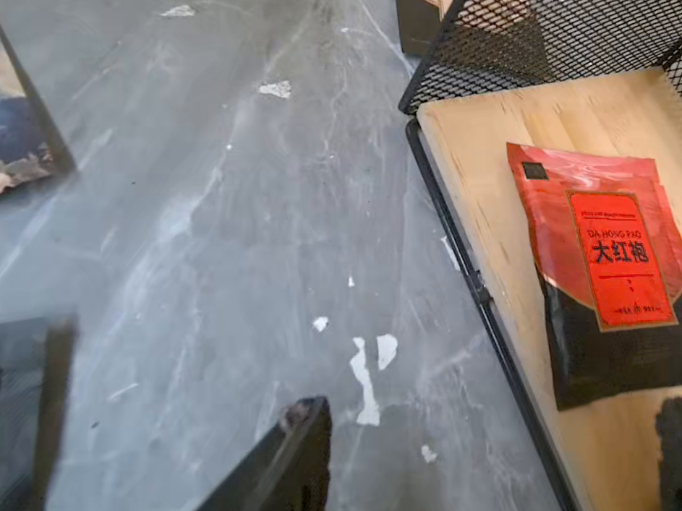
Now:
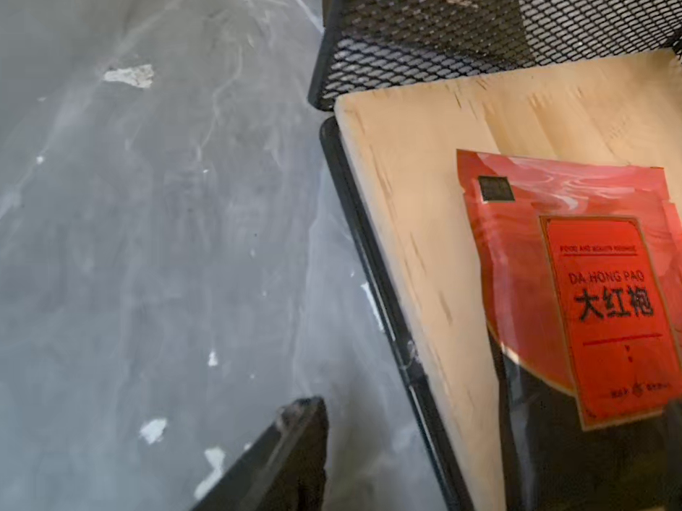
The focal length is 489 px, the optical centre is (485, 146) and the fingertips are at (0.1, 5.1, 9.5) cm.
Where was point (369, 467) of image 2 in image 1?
[455, 357]
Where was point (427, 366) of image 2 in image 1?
[492, 290]
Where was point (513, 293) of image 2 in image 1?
[550, 242]
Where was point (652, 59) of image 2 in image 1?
[646, 75]
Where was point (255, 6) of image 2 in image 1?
[350, 37]
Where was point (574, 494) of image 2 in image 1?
[596, 371]
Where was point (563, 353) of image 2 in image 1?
[586, 282]
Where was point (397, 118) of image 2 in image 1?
[462, 120]
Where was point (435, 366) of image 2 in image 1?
[499, 289]
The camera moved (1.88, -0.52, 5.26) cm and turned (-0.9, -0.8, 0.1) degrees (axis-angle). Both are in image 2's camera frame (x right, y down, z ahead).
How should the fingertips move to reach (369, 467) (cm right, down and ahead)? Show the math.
Match in image 1: (455, 357)
Lens distortion: small
Corrected for the turn = (455, 357) rotated by (0.9, 0.8, -0.1) degrees = (462, 348)
Shift in y = 348 - 467 = -119 px
Pixels from centre = 348 - 146 = 202 px
Depth = (focal length * move down - pixels from centre * move ahead) / shift = (489 * (-0.52) - 202 * 5.26) / (-119) = (-254.28 - 1062.52) / (-119) = -1316.8 / (-119) = 11.1 cm
Right of the camera ≈ -2.6 cm
Down from the camera ≈ 6.9 cm
From the fingertips = (right, down, depth) - fingertips = (-2.6, 6.9, 11.1) - (0.1, 5.1, 9.5) = (-2.7, 1.8, 1.6) cm
Would closing now pinch that exact spot? no
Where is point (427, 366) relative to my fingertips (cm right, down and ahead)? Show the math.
Match in image 1: (492, 290)
Lens distortion: small
Corrected for the turn = (492, 290) rotated by (0.9, 0.8, -0.1) degrees = (499, 282)
Shift in y = 282 - 366 = -84 px
Pixels from centre = 282 - 146 = 136 px
Depth = (focal length * move down - pixels from centre * move ahead) / shift = (489 * (-0.52) - 136 * 5.26) / (-84) = (-254.28 - 715.36) / (-84) = -969.64 / (-84) = 11.5 cm
Right of the camera ≈ -1.4 cm
Down from the camera ≈ 4.8 cm
From the fingertips = (right, down, depth) - fingertips = (-1.4, 4.8, 11.5) - (0.1, 5.1, 9.5) = (-1.5, -0.3, 2.0) cm
Would closing now pinch that exact spot? no
